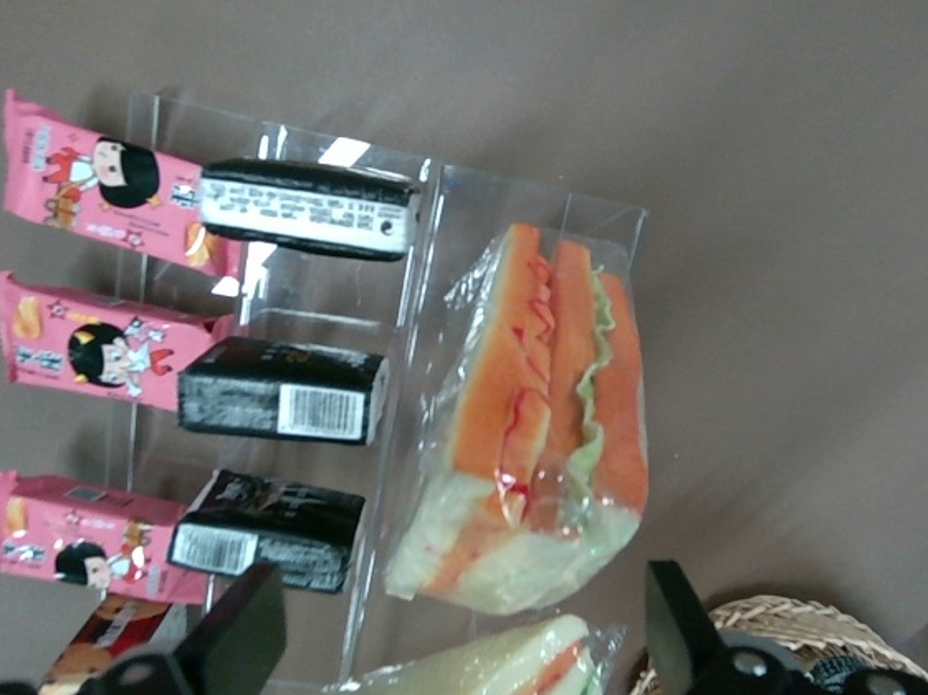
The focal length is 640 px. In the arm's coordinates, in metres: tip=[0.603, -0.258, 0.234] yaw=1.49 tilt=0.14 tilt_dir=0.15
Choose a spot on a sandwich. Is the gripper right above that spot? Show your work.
Sandwich: at (530, 502)
Where the gripper would land: (470, 568)
Offset right in the picture ≈ 0.014 m
Offset up in the picture ≈ 0.022 m
Picture right, in the arm's axes = (cos(yaw), sin(yaw)) = (cos(1.49), sin(1.49)) = (0.081, 0.997)
Picture up, in the arm's axes = (-sin(yaw), cos(yaw)) = (-0.997, 0.081)
Move = offset right × picture right + offset up × picture up = 0.014 × (0.081, 0.997) + 0.022 × (-0.997, 0.081) = (-0.021, 0.016) m
Target = tip + move = (0.603, -0.258) + (-0.021, 0.016) = (0.582, -0.242) m
Distance to move = √((-0.021)² + 0.016²) = 0.026 m
Lined up (within 0.02 m)? 0.026 ≥ 0.02, so no
